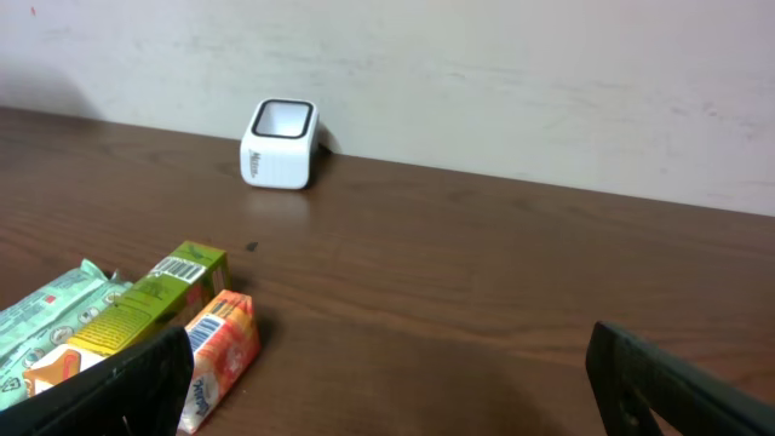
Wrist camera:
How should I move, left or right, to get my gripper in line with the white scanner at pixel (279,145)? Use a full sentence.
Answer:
To bring the tool in line with the white scanner at pixel (279,145), nudge it left.
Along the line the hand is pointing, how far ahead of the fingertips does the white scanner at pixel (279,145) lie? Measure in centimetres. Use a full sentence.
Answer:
The approach depth from the fingertips to the white scanner at pixel (279,145) is about 40.4cm.
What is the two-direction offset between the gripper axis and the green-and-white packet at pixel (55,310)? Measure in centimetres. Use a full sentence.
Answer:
To center the green-and-white packet at pixel (55,310) on the tool axis, the gripper moves 22.5cm to the left and 9.8cm down.
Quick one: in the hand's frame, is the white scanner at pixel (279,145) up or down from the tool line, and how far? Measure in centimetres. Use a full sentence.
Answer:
For the arm to point straight at the white scanner at pixel (279,145), its up/down shift in gripper coordinates is 5.1cm down.
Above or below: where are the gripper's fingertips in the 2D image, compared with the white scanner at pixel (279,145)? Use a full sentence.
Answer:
The gripper's fingertips appear below the white scanner at pixel (279,145) in the 2D image.
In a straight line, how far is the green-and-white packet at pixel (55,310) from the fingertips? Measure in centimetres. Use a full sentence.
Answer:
The gap from the gripper tips to the green-and-white packet at pixel (55,310) is around 28.3cm.
